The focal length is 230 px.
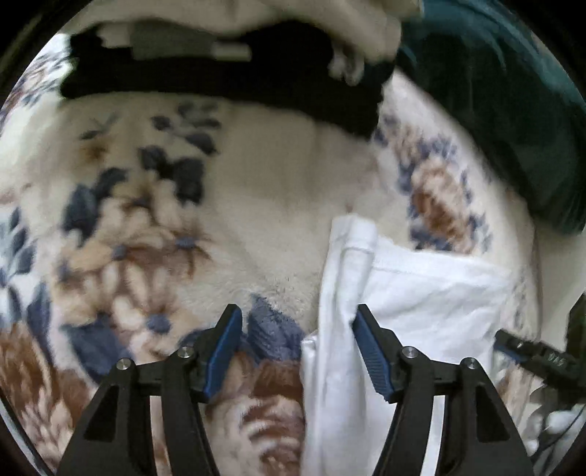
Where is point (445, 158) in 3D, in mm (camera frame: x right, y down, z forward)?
(200, -117, 231)

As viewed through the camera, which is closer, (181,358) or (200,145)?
(181,358)

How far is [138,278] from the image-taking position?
10.6 centimetres

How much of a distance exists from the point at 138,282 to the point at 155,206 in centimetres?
4.8

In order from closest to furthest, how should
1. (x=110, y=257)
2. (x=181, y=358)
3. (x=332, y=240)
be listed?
(x=181, y=358), (x=110, y=257), (x=332, y=240)

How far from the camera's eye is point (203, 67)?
0.405 ft

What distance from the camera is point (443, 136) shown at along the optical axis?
245 millimetres

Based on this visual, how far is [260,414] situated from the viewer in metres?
0.114

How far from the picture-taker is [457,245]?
0.204 metres

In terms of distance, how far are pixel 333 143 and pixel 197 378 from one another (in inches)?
7.51

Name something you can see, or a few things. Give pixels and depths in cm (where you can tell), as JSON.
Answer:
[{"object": "dark teal pillow", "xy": [505, 120]}, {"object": "plush floral blanket", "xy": [154, 220], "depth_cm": 11.6}]

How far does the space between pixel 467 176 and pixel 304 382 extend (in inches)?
13.20

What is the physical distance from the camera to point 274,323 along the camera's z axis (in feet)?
0.433

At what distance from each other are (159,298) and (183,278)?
0.062 feet

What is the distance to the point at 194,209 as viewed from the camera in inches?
5.03

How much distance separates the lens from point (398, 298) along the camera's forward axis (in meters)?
0.154

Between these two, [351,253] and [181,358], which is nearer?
[181,358]

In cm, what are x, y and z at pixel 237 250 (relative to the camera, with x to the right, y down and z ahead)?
(-3.5, 0.2, 13.4)
